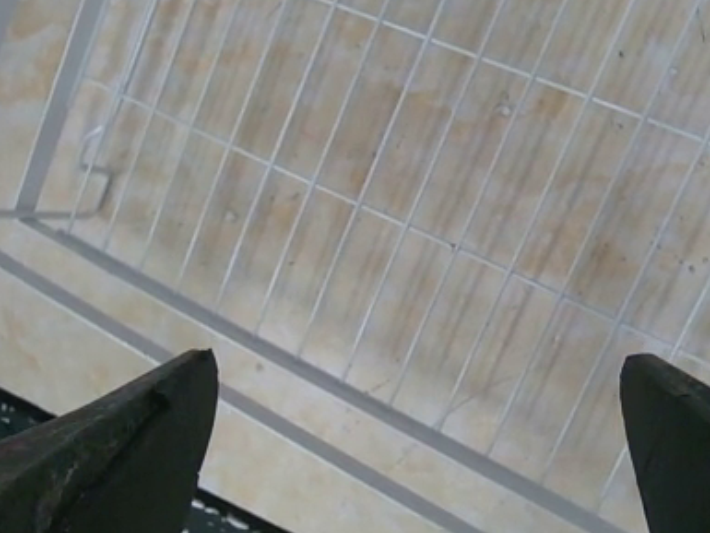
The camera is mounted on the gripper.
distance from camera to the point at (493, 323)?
37cm
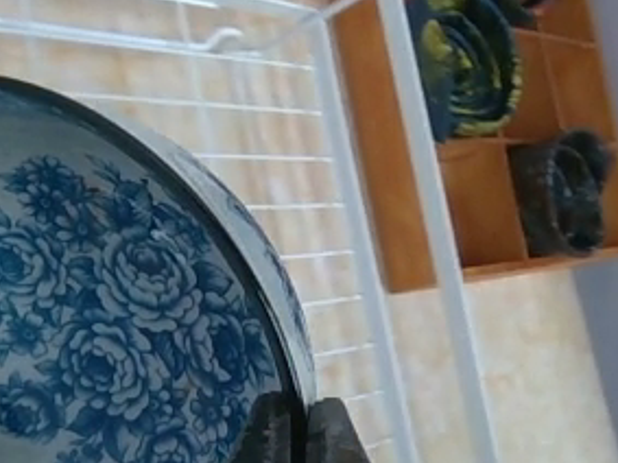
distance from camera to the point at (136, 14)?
47cm
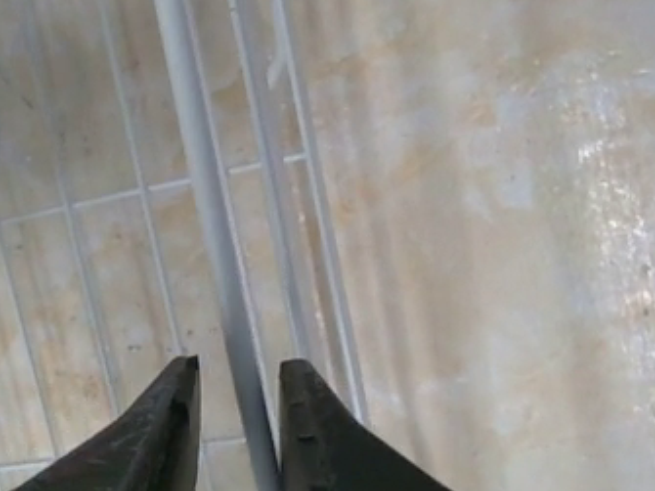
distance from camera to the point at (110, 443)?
10cm
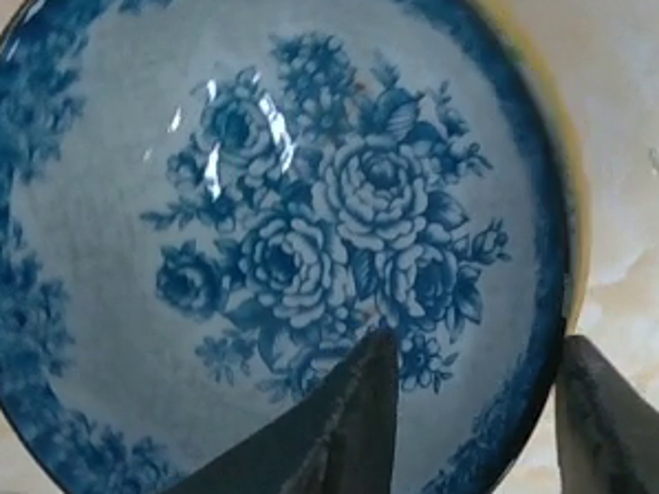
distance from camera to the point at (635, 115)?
21cm
